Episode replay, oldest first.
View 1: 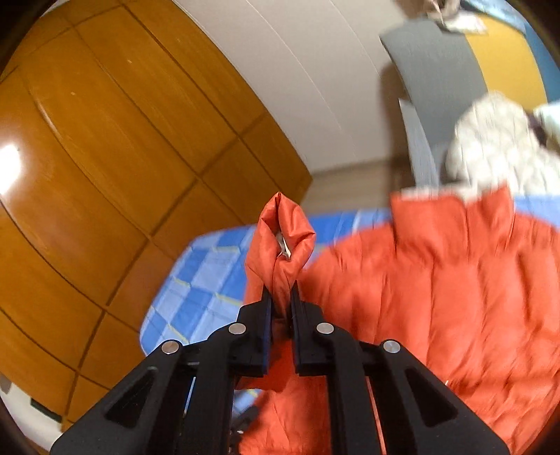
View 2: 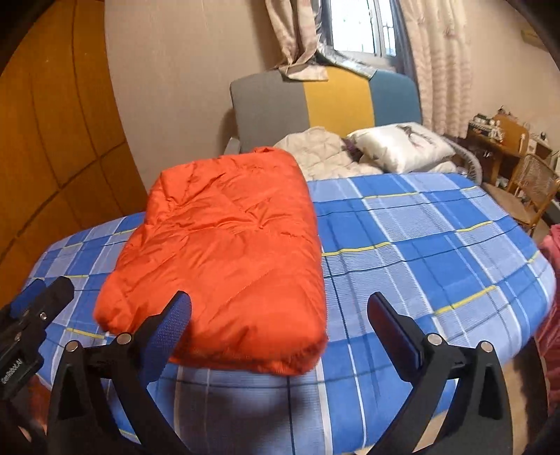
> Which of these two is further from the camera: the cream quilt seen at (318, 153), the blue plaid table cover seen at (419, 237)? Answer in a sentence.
Of the pair the cream quilt seen at (318, 153) and the blue plaid table cover seen at (419, 237), the one farther out is the cream quilt.
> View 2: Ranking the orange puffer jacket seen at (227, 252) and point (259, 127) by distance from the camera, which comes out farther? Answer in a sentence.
Checking the orange puffer jacket seen at (227, 252) against point (259, 127), the farther from the camera turns out to be point (259, 127).
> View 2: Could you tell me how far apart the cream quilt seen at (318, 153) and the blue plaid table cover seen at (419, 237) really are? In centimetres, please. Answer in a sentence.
The distance from the cream quilt seen at (318, 153) to the blue plaid table cover seen at (419, 237) is 68.0 cm.
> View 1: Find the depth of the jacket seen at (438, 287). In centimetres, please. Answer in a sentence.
The estimated depth of the jacket seen at (438, 287) from the camera is 21.0 cm.
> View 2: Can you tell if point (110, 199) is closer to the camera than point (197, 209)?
no
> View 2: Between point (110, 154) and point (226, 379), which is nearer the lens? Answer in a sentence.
Between point (226, 379) and point (110, 154), the one closer to the camera is point (226, 379).
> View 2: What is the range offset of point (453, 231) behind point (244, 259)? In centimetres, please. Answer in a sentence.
The front-to-back separation from point (244, 259) back to point (453, 231) is 18.4 cm.
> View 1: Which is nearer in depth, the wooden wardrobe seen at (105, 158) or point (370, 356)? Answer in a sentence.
Of the wooden wardrobe seen at (105, 158) and point (370, 356), the camera is closer to point (370, 356).
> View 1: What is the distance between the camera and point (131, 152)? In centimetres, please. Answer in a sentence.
The estimated depth of point (131, 152) from the camera is 75.6 cm.
